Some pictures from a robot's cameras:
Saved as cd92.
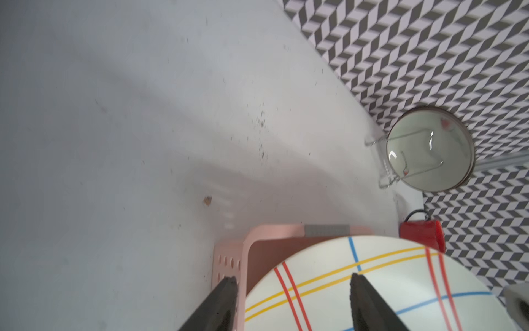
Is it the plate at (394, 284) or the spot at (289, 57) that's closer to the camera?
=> the plate at (394, 284)
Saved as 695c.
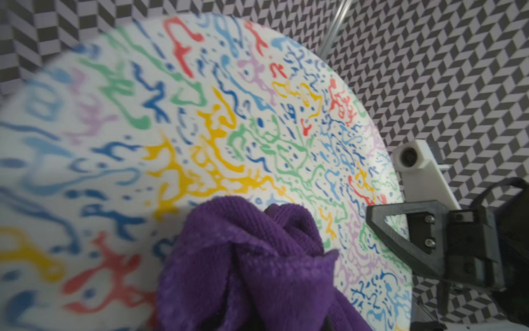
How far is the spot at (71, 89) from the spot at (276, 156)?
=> 0.096 meters
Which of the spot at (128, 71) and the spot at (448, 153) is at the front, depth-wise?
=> the spot at (128, 71)
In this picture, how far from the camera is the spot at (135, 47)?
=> 0.080 meters
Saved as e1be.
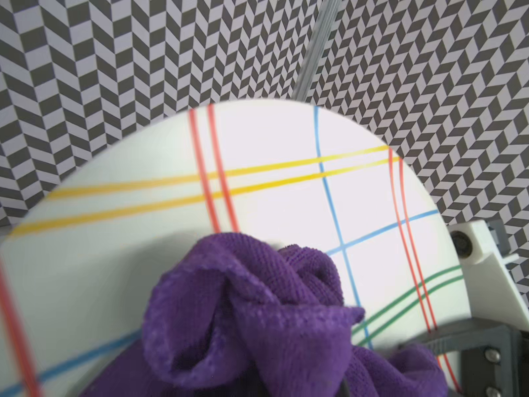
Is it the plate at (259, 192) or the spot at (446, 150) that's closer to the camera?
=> the plate at (259, 192)
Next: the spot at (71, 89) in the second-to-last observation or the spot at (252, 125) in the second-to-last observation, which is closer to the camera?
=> the spot at (71, 89) in the second-to-last observation
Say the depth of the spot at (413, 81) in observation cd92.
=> 0.477 meters
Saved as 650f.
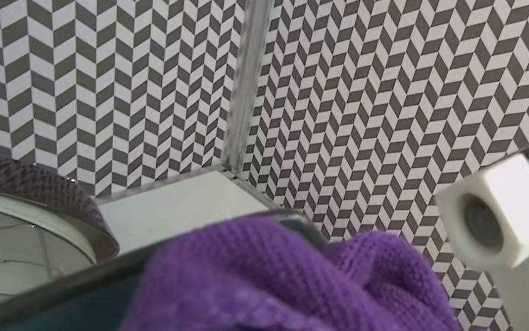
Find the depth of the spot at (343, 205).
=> 0.740 meters
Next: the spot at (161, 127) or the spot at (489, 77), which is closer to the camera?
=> the spot at (489, 77)
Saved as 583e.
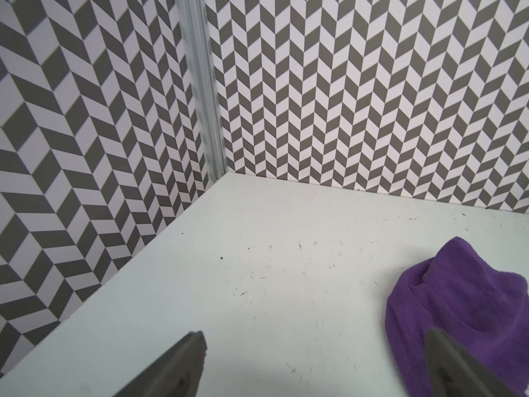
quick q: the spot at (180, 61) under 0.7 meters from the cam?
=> yes
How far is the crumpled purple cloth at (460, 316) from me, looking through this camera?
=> 0.196 meters
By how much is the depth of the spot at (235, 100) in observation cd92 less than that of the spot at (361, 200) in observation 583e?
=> 0.127 meters
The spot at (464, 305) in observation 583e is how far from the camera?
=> 0.200 meters
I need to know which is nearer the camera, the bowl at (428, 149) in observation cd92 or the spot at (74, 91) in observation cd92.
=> the spot at (74, 91) in observation cd92
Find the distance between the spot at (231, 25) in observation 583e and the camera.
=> 0.384 meters
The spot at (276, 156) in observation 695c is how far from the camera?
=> 0.124 meters
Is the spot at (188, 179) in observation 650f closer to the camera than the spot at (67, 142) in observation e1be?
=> no
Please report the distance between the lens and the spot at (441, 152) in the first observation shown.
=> 0.388 meters
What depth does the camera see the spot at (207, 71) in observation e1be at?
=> 0.467 meters
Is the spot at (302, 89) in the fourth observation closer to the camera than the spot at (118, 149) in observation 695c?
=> no
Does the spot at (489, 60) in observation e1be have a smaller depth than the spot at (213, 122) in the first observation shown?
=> no
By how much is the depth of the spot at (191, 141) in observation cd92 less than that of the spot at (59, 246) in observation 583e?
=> 0.056 meters
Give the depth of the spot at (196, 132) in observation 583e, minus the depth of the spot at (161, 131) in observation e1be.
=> 0.392 meters
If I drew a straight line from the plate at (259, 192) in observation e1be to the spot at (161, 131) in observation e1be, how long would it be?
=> 0.045 meters
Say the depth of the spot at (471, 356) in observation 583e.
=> 0.067 meters
